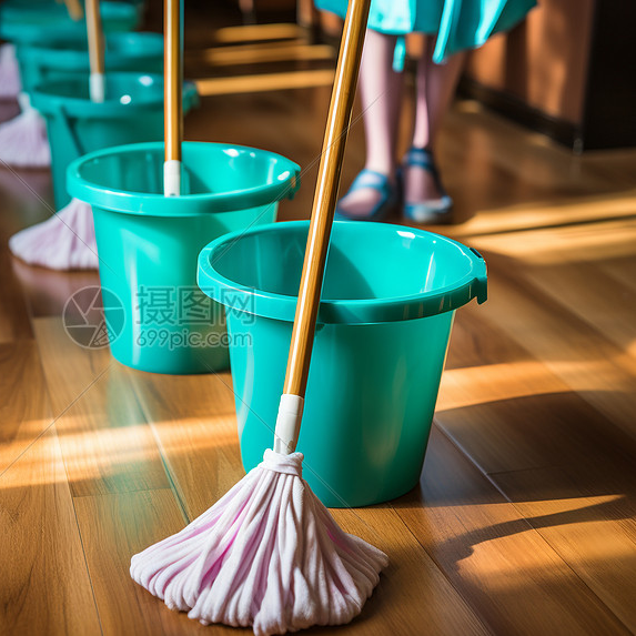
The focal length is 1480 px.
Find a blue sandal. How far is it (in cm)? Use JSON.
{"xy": [427, 207], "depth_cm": 257.8}
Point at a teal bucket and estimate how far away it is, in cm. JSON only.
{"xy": [347, 350], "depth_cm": 155.0}
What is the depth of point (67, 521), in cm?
164.2
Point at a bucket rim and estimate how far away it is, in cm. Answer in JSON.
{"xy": [346, 305], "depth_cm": 151.4}
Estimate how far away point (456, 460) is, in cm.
174.7
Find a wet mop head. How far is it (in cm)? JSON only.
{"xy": [263, 558], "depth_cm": 145.0}
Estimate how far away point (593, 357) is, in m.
1.996
